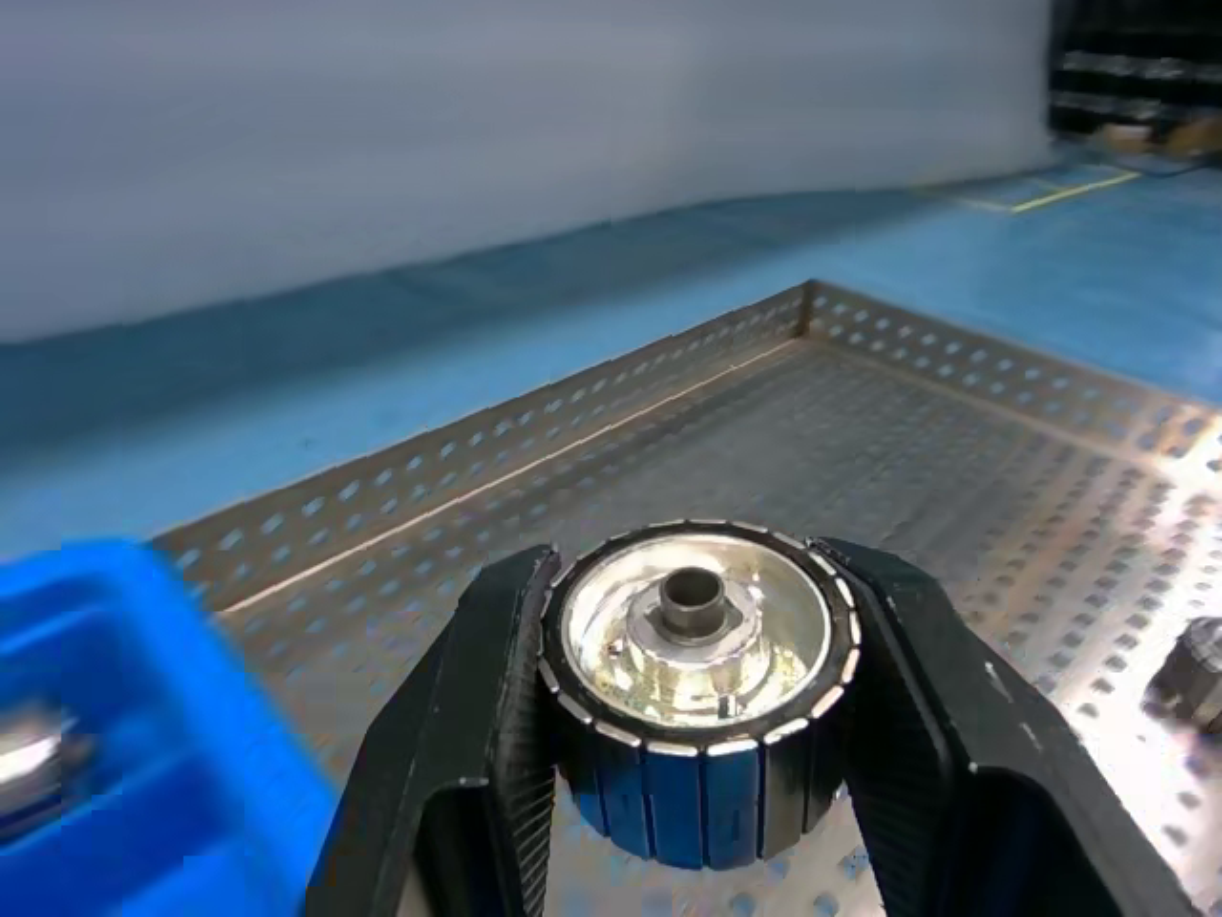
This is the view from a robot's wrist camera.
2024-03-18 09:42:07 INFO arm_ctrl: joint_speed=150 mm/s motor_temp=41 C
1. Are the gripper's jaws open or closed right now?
Partly open, around an object
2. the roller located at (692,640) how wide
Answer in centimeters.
The roller located at (692,640) is approximately 2.9 centimeters in width.
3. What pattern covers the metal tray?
Rows of small holes
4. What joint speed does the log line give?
The log line gives a joint speed of 150 mm/s.
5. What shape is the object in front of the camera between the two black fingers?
It is a short, round cylinder with a small tube in the middle of its top.
